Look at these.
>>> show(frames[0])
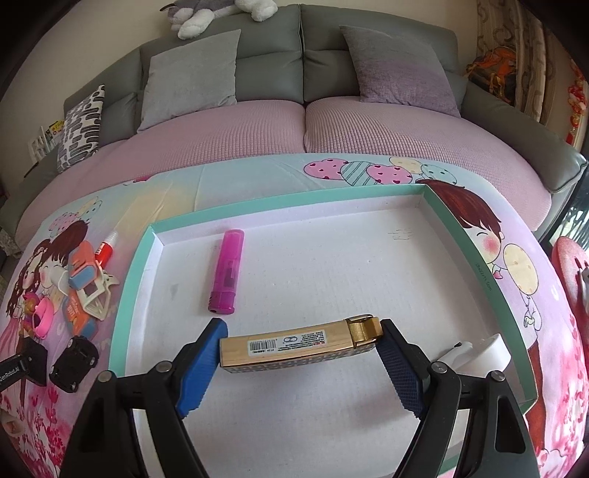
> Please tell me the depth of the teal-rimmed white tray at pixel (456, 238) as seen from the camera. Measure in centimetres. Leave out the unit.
17.0
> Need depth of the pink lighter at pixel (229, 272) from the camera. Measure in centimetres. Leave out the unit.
17.2
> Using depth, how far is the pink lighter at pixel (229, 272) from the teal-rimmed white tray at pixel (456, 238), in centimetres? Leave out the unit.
20.1
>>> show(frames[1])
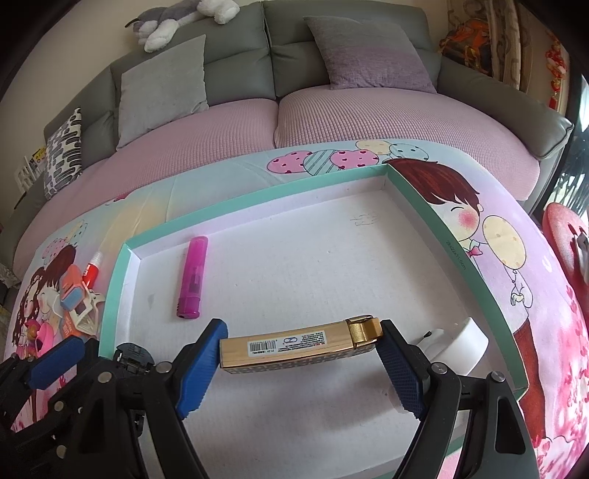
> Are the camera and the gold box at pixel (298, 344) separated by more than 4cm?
Yep
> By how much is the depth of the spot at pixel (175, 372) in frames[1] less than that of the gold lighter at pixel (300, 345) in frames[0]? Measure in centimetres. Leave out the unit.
3.0
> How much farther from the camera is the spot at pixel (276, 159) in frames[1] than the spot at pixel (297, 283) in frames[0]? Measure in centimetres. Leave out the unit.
11.7
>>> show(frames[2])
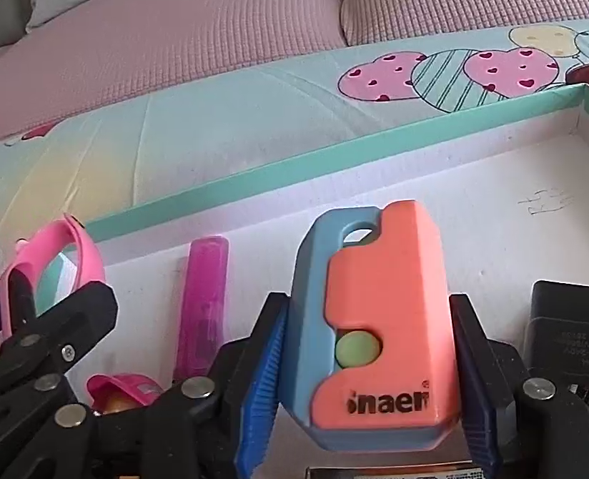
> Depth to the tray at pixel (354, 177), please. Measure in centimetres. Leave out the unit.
19.9
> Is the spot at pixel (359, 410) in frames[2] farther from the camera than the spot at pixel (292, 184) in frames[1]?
Nope
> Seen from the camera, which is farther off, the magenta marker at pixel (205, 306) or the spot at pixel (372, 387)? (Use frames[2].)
magenta marker at pixel (205, 306)
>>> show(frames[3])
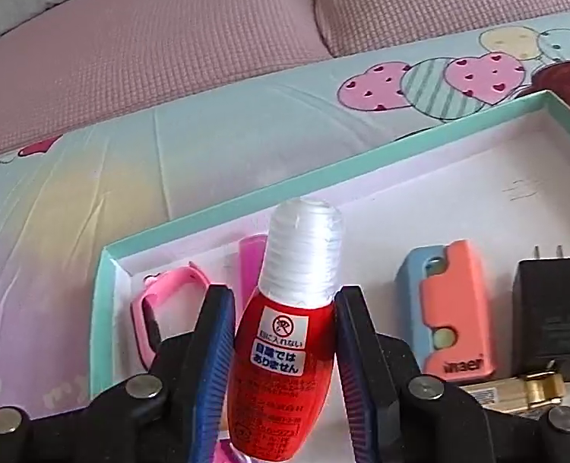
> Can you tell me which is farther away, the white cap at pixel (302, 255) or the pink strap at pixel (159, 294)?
pink strap
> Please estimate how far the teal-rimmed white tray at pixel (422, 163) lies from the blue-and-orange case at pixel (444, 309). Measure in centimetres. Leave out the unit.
10.1
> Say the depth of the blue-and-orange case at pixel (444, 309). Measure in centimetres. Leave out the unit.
19.6
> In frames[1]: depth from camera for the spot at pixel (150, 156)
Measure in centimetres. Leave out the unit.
42.1
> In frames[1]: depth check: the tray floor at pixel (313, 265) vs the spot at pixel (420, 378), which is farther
tray floor at pixel (313, 265)
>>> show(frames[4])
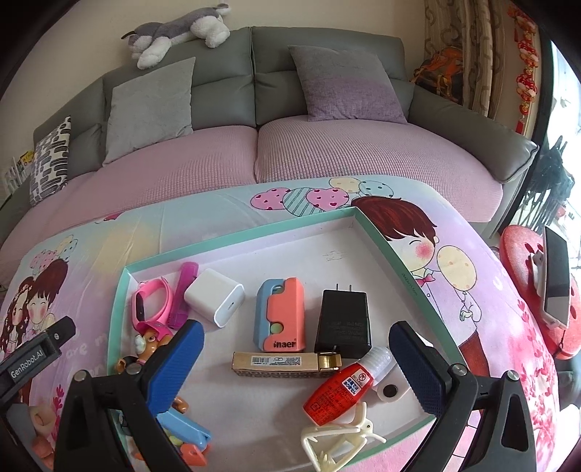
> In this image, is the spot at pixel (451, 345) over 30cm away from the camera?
Nope
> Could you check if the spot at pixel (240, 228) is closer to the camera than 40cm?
Yep
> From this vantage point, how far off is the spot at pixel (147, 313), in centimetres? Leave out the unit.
19.7
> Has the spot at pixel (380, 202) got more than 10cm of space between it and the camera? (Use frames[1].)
Yep
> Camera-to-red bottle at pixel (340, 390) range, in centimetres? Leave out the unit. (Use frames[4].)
13.1
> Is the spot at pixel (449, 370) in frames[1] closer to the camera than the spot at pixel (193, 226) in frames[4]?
Yep
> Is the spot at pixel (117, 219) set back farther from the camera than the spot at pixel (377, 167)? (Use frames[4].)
Nope
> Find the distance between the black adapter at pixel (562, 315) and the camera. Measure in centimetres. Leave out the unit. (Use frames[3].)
16.8
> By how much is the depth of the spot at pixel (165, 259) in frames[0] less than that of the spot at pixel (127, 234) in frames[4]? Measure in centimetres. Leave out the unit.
9.1
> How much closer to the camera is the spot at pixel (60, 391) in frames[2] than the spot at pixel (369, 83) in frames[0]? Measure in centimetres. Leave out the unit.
45.4
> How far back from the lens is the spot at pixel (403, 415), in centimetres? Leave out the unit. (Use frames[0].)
10.6
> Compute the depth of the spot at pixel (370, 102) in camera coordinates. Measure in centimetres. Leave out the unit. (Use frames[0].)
55.6
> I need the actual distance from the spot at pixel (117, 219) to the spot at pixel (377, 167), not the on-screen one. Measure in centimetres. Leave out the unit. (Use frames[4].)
54.4
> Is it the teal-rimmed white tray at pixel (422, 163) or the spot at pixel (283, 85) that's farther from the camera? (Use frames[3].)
spot at pixel (283, 85)
